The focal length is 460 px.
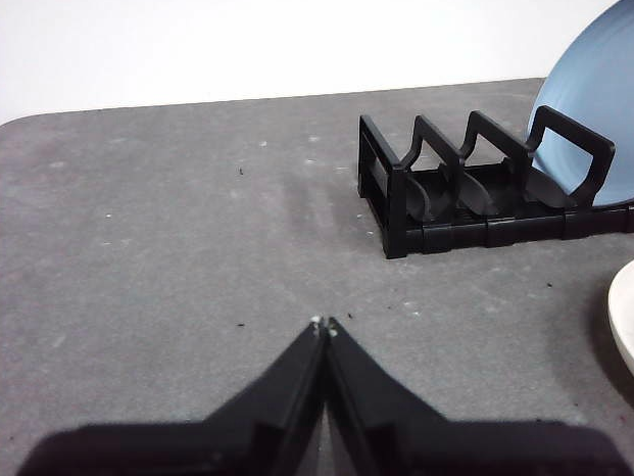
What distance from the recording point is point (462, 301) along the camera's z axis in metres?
0.32

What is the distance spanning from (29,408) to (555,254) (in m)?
0.37

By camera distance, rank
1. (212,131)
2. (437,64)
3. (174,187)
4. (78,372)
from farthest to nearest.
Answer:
(437,64)
(212,131)
(174,187)
(78,372)

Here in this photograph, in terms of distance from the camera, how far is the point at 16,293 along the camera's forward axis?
339 mm

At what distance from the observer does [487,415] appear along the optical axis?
242 millimetres

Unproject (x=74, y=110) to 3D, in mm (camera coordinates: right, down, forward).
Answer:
(-369, -194, 716)

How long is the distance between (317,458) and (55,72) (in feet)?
2.49

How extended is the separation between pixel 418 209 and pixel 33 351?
29.1cm

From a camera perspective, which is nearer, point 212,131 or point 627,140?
point 627,140

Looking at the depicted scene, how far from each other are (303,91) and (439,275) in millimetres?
509

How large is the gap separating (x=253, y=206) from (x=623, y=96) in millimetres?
346

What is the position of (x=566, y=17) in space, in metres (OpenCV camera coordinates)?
(0.407, -0.360, 0.755)

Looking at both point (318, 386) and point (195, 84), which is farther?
point (195, 84)

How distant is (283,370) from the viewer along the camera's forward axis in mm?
97

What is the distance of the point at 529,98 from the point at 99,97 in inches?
25.77

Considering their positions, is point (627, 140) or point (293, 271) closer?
point (293, 271)

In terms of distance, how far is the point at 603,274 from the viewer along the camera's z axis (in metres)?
0.34

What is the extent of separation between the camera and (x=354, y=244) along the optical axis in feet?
1.25

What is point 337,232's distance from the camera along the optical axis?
39.9 centimetres

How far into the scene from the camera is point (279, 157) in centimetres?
54.1

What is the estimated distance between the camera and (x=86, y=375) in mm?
273

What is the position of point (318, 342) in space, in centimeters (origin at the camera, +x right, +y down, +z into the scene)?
(0.0, 2.5, 11.1)

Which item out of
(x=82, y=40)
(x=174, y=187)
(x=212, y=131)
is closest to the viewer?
(x=174, y=187)
